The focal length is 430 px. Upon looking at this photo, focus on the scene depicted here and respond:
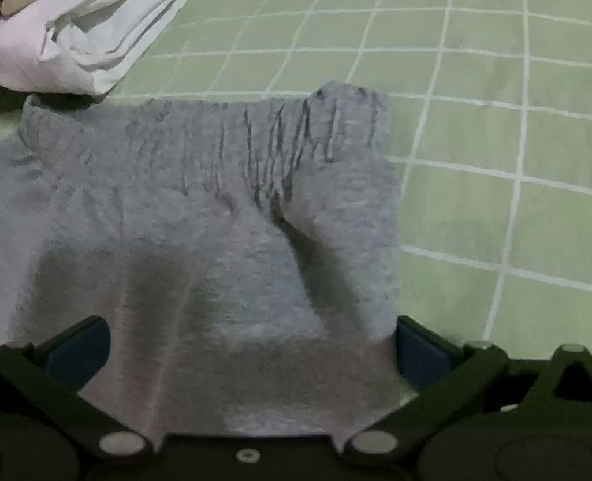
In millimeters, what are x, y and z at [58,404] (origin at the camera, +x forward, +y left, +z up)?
(62, 40, -29)

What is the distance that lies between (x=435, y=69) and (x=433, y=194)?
0.239 ft

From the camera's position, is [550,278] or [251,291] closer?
[550,278]

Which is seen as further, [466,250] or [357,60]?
[357,60]

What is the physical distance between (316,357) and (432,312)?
4.5 centimetres

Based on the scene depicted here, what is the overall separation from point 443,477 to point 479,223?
12.2cm

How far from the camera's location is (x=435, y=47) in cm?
19.9

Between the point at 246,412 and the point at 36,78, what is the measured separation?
10.40 inches

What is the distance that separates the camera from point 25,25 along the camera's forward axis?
0.714 feet

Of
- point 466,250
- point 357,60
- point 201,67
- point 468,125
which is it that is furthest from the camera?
point 201,67

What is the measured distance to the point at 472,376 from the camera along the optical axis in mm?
77

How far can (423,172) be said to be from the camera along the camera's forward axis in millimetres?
172

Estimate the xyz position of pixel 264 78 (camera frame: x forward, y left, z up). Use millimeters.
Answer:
(238, 17, 94)

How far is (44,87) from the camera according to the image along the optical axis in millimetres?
263

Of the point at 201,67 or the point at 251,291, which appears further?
the point at 201,67

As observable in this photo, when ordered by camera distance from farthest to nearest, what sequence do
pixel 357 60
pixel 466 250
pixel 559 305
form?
1. pixel 357 60
2. pixel 466 250
3. pixel 559 305

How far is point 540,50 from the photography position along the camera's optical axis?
0.17 m

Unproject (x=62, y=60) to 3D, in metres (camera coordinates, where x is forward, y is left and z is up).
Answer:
(0.236, 0.154, 0.119)

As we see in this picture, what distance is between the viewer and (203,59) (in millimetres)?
272

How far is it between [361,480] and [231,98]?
227 mm

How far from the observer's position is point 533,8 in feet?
0.61

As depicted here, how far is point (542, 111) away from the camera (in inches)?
6.31

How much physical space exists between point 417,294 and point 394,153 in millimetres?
65
